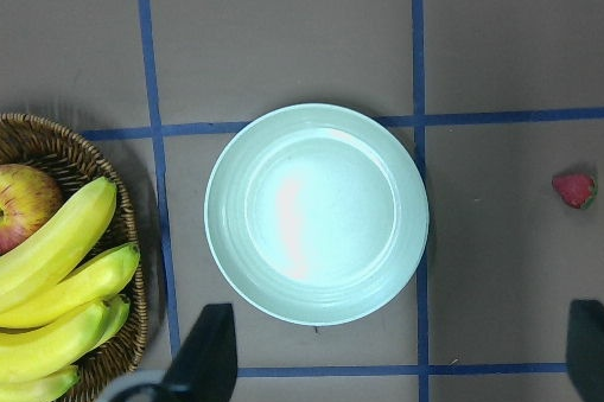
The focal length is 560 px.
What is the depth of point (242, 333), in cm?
53.1
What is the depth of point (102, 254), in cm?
46.4
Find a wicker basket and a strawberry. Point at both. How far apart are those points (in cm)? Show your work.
Wicker basket: at (10, 138), depth ≈ 48.9 cm
Strawberry: at (577, 186), depth ≈ 47.3 cm
Gap in the image plane ≈ 49.6 cm
Depth gap = 48.9 − 47.3 = 1.6 cm
Straight-line distance = √(gap in the image plane² + depth gap²) = √(49.6² + 1.6²) = 49.6 cm
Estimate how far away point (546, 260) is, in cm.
50.8
